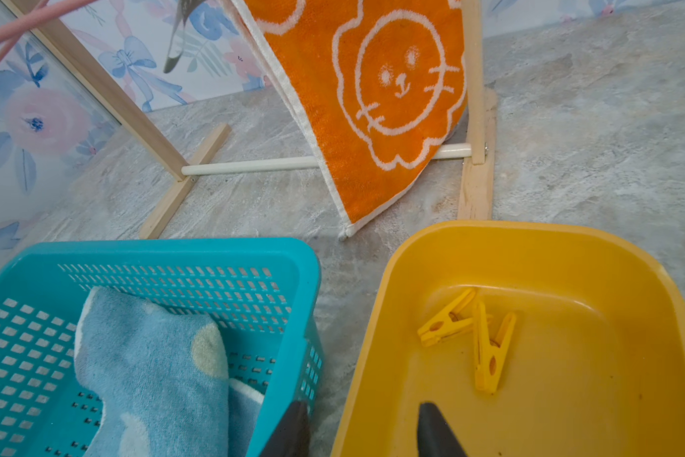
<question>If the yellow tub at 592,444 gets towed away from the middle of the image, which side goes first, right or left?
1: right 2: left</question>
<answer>1</answer>
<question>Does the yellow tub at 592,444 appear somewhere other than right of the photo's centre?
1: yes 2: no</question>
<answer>2</answer>
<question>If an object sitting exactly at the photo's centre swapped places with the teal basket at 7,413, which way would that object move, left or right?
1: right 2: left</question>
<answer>2</answer>
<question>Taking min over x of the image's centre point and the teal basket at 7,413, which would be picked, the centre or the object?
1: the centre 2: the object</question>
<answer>2</answer>
